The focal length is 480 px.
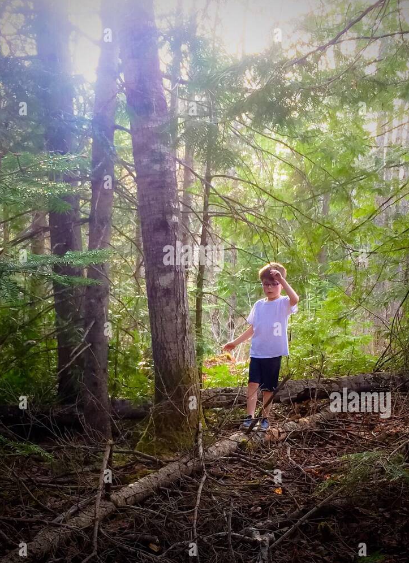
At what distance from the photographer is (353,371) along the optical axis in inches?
326

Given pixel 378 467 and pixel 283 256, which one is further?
pixel 283 256

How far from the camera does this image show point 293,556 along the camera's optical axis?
3436 mm

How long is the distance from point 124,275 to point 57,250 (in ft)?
5.45

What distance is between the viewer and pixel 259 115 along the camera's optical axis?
505 cm

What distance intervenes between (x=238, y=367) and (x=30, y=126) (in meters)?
6.38

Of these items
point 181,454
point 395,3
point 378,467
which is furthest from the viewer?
point 395,3

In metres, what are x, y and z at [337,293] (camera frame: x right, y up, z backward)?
(2.34, -0.21, -8.52)

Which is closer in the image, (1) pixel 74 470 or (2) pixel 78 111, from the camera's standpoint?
(1) pixel 74 470

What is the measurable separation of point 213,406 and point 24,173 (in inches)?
146

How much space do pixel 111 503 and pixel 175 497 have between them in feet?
2.08

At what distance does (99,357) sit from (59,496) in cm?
216

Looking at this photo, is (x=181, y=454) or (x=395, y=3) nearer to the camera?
(x=181, y=454)

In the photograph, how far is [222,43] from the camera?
6.65 m

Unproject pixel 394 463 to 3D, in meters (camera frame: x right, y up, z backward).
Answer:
(1.56, -1.50, -4.00)

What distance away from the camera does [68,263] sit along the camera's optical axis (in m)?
4.35

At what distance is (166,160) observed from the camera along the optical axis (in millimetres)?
5541

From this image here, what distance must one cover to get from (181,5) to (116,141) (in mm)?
2988

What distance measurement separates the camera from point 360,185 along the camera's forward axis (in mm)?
6524

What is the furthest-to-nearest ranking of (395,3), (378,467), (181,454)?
1. (395,3)
2. (181,454)
3. (378,467)

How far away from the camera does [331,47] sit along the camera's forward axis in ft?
18.0

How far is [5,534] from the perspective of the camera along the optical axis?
346 centimetres

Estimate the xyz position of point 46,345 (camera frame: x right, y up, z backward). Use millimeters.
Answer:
(-2260, -909, -6817)
